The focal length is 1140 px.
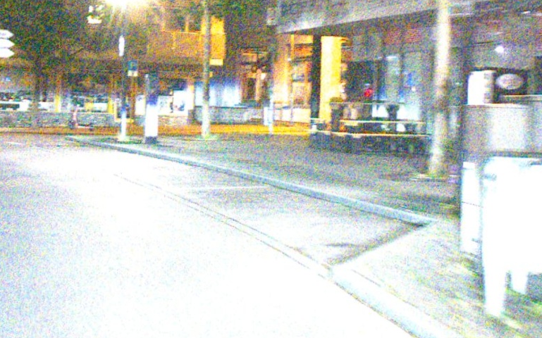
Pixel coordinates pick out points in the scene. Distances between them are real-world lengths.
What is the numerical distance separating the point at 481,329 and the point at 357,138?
19624 millimetres

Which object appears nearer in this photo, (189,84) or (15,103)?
(15,103)

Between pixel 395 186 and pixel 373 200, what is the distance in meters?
2.54

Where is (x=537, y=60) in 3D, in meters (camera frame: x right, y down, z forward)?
(5.35, -2.10, 23.37)

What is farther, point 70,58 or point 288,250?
point 70,58

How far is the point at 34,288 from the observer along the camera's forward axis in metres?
8.84

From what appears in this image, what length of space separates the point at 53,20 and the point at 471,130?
37157 mm

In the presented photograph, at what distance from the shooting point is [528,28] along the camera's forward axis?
23.6 metres

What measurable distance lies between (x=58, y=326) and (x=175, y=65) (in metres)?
48.1

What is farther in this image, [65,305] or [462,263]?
[462,263]

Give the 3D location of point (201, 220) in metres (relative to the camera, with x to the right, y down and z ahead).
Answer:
(-0.83, 0.58, 13.59)

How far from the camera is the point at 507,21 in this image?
24.4m

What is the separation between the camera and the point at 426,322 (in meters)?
7.48

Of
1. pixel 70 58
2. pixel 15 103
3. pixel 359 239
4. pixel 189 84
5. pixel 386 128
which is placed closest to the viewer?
pixel 359 239

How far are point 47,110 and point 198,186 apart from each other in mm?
35687

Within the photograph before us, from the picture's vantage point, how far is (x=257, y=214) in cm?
1433

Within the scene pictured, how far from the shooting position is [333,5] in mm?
31115

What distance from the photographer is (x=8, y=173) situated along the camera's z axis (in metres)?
20.4

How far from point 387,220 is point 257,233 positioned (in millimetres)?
1891

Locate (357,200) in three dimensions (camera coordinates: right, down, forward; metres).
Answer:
(1.12, 0.39, 15.06)

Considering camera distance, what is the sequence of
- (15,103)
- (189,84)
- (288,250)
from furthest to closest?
(189,84)
(15,103)
(288,250)

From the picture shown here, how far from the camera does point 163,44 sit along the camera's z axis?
174 feet

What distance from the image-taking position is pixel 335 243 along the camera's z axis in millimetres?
11856
